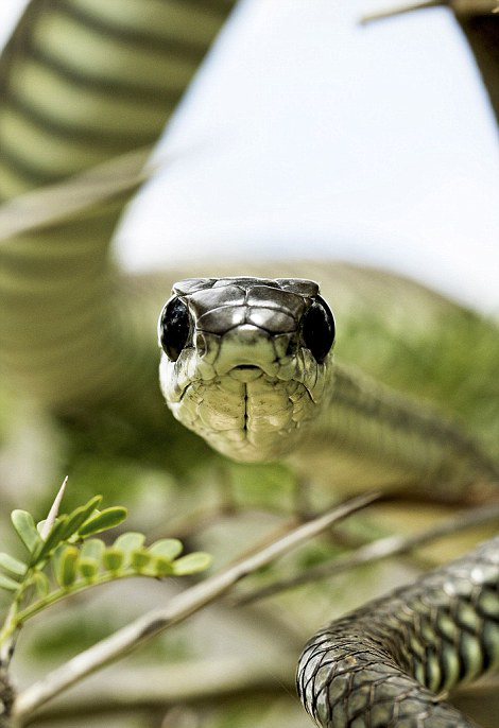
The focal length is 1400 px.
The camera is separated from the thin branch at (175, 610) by 0.197 m.
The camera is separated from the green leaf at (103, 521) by 0.187 m.
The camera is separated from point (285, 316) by 0.239 m.
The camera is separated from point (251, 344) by 0.236 m.
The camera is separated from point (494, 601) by 0.242 m.
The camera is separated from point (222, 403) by 0.247 m.
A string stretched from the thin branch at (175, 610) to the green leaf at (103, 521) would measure 0.019 m.
